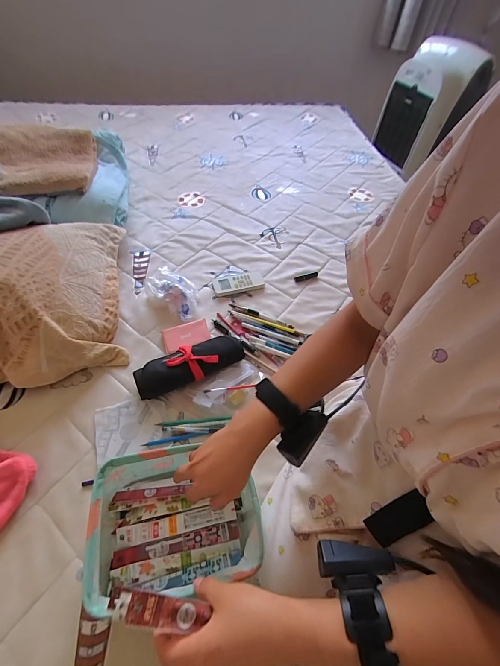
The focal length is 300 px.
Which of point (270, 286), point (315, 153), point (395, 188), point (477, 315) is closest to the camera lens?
point (477, 315)

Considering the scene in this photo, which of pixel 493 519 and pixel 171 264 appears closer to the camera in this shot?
pixel 493 519

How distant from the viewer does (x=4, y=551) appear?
43.2 cm

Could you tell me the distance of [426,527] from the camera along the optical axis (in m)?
0.315

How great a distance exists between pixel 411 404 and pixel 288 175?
44.05 inches

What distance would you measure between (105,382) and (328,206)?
0.888 meters

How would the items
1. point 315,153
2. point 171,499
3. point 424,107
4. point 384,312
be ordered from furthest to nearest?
1. point 424,107
2. point 315,153
3. point 171,499
4. point 384,312

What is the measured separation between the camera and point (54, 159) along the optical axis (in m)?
0.848

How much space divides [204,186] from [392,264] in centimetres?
94.5

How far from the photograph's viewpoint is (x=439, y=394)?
0.752 ft

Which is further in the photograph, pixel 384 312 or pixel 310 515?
pixel 310 515

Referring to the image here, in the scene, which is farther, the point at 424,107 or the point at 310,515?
the point at 424,107

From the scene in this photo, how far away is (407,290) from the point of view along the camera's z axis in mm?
269

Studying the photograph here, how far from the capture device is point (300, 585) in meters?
0.333

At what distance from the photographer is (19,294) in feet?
1.753

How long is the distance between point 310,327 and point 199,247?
1.304 feet

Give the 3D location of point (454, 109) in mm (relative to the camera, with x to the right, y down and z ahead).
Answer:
(952, -1037, 1390)

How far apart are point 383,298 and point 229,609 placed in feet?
1.085

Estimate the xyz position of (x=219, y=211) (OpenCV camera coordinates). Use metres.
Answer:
(-0.098, -0.397, 0.974)

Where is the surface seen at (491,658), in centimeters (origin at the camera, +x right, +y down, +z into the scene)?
(17.5, 23.5, 21.6)

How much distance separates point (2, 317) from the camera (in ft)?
1.723

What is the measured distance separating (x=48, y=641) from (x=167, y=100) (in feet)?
6.219

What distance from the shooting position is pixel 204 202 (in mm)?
1003
